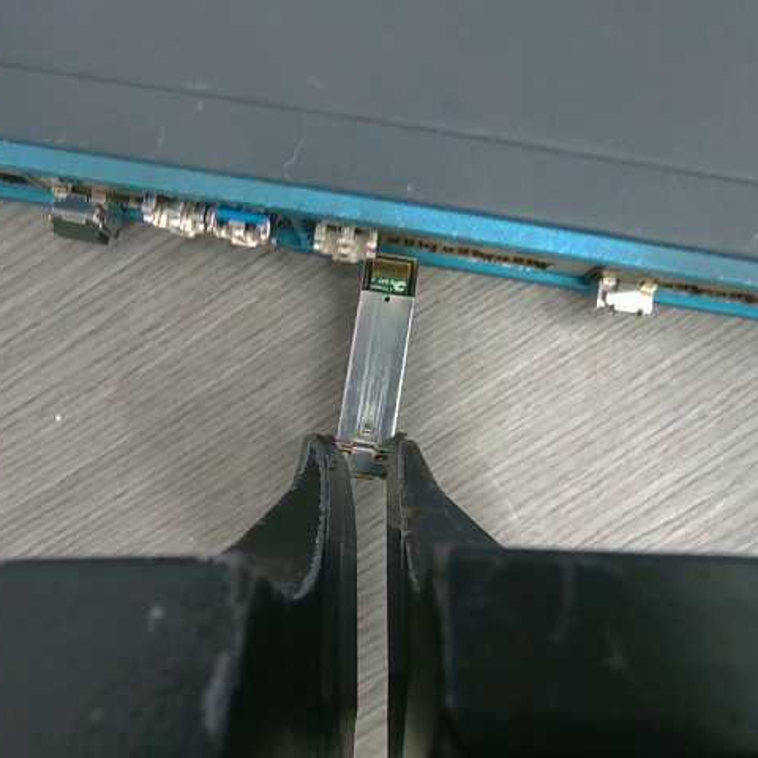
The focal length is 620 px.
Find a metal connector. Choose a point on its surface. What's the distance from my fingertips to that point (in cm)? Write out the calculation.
Where the fingertips would meet: pixel (369, 458), depth ≈ 14.9 cm
Metal connector: pixel (376, 362), depth ≈ 15.2 cm
Ahead = object depth - fingertip depth = 15.2 - 14.9 = 0.3 cm
Right of the fingertips ≈ 0.2 cm
Down from the fingertips ≈ -2.3 cm
Total distance = √(ahead² + right² + down²) = √(0.3² + 0.2² + (-2.3)²) = 2.3 cm
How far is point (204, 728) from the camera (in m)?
0.030
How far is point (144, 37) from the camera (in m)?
0.128
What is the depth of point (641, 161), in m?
0.129
